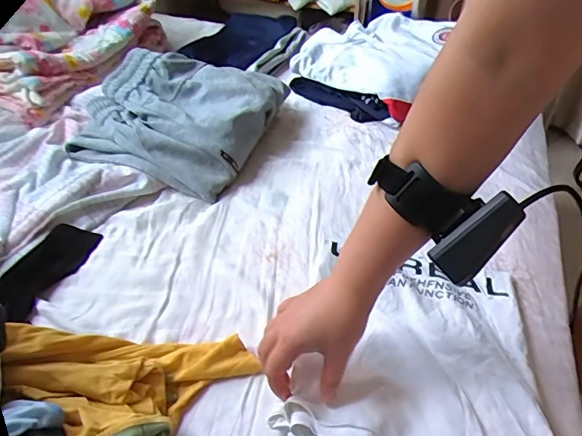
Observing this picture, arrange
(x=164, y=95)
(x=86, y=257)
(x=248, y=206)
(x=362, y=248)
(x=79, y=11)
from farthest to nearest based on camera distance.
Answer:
(x=79, y=11)
(x=164, y=95)
(x=248, y=206)
(x=86, y=257)
(x=362, y=248)

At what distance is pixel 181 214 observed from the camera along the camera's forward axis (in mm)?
643

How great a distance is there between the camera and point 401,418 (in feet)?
1.30

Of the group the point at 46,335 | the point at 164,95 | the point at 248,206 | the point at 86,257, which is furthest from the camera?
the point at 164,95

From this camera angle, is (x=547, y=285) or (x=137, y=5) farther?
(x=137, y=5)

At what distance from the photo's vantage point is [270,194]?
0.67 m

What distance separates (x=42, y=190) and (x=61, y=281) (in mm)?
175

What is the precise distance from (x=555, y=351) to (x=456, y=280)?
242mm

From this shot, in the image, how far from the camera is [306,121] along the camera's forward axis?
82.3 centimetres

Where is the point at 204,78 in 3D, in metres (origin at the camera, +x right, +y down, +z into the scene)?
(-0.147, -0.238, 0.762)

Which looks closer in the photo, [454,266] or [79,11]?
[454,266]

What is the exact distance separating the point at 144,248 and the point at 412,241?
39.3 centimetres

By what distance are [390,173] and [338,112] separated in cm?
53.6

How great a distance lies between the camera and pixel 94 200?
2.066ft

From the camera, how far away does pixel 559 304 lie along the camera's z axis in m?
0.52

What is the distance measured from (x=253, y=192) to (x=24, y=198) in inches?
13.01

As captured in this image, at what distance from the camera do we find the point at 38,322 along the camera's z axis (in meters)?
0.51

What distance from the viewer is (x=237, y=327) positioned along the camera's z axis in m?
0.50

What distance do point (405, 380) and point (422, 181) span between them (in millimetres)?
208

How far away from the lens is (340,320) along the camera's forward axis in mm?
365

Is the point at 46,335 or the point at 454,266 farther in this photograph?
the point at 46,335

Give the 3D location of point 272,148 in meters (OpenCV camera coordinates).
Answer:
(-0.032, -0.119, 0.765)

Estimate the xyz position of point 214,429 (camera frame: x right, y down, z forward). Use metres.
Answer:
(-0.072, 0.199, 0.419)
